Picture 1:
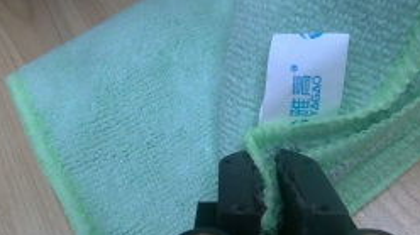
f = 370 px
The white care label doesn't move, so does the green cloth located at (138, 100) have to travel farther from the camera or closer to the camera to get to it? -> closer
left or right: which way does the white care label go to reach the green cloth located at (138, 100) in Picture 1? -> left
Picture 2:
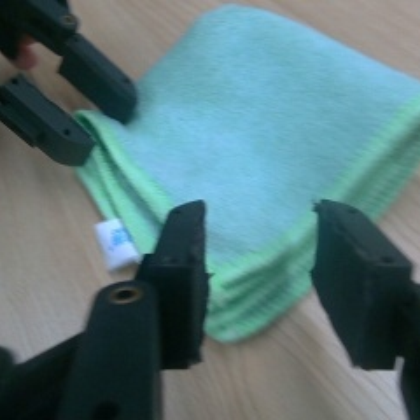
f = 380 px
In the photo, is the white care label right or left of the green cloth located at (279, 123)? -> left
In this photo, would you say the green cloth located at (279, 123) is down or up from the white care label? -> up
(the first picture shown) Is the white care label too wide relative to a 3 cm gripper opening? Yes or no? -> no
